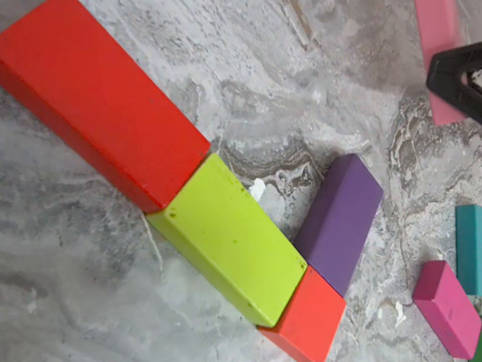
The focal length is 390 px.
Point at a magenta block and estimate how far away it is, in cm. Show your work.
Pixel: (444, 304)
Opposite edges: (422, 269), (475, 351)
Size in the image = sqrt((475 - 422)**2 + (351 - 269)**2) = 98 px
True size ~ 6.4 cm
Distance = focal length * true size / size in the image = 390 * 6.4 / 98 = 25.5 cm
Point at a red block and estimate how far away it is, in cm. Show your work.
Pixel: (53, 59)
Opposite edges: (63, 140), (134, 61)
Size in the image = sqrt((134 - 63)**2 + (140 - 61)**2) = 106 px
True size ~ 3.0 cm
Distance = focal length * true size / size in the image = 390 * 3.0 / 106 = 11.0 cm
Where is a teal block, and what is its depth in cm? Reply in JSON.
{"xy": [471, 216], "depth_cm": 27.8}
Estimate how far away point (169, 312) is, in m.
0.138
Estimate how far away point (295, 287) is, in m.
0.159
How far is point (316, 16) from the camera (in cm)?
20.5
